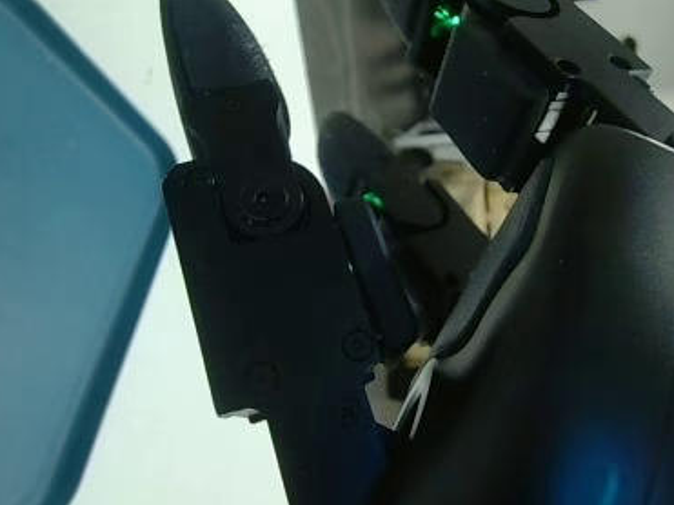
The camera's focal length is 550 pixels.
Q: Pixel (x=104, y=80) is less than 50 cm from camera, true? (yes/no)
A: Yes
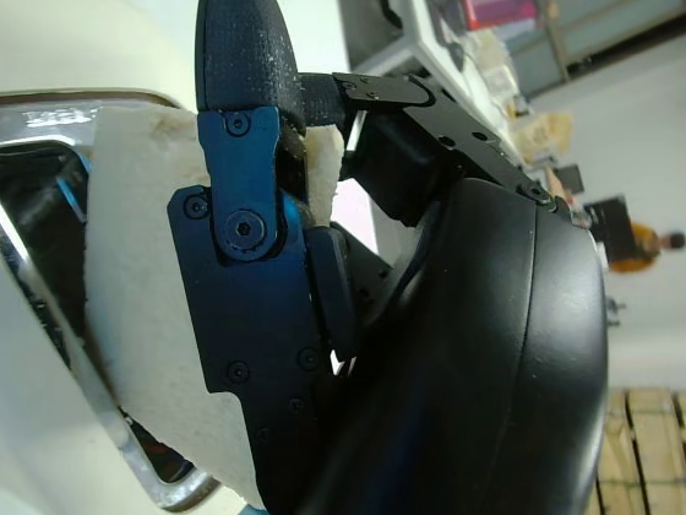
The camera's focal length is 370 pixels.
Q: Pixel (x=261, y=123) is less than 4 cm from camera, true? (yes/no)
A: No
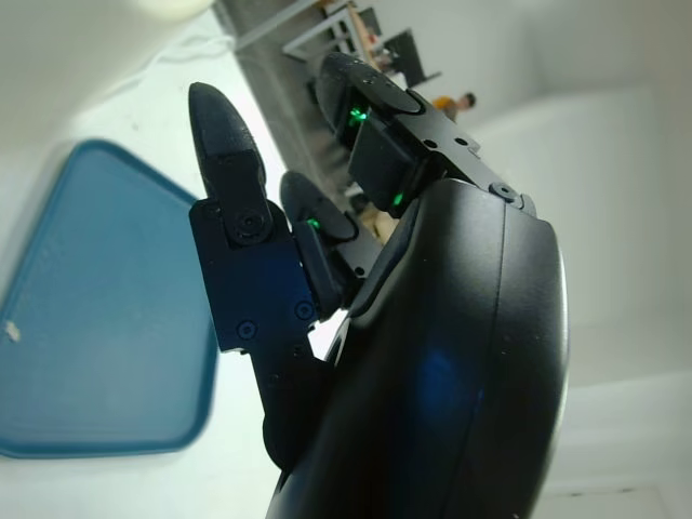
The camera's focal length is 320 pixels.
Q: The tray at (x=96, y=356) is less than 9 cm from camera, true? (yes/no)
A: No
